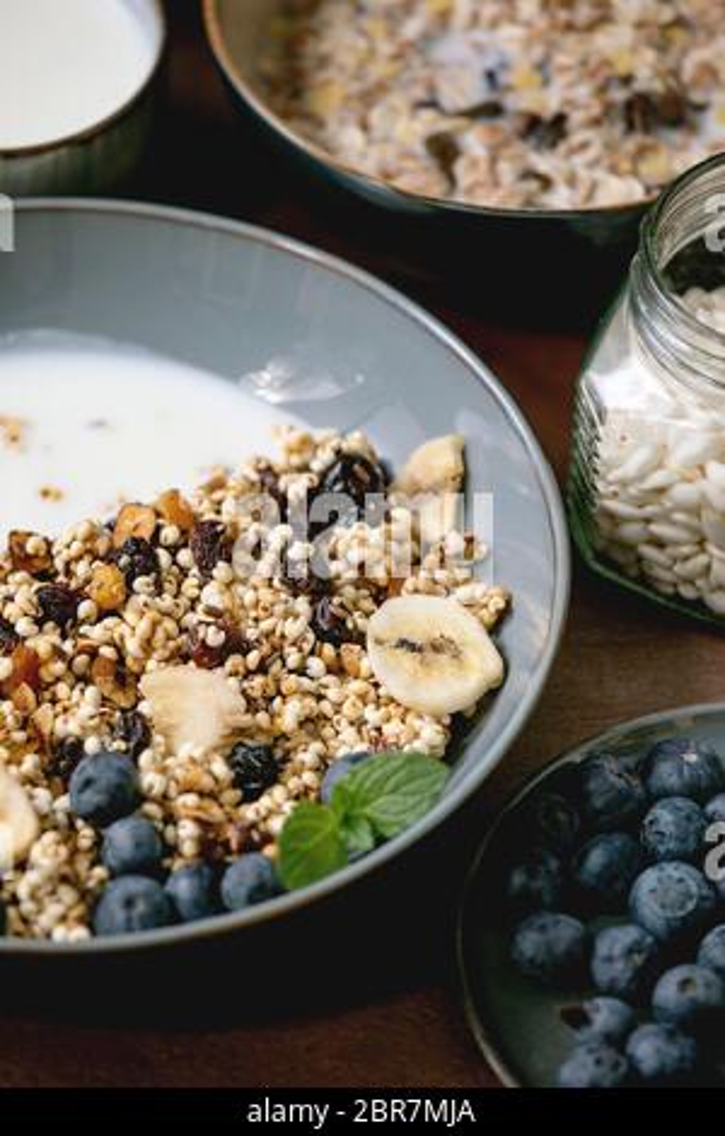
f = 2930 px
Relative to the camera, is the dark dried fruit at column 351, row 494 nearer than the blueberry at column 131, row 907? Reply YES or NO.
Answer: NO.
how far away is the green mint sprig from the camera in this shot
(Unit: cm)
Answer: 57.6cm.
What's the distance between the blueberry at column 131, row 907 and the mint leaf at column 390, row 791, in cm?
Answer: 5.7cm.
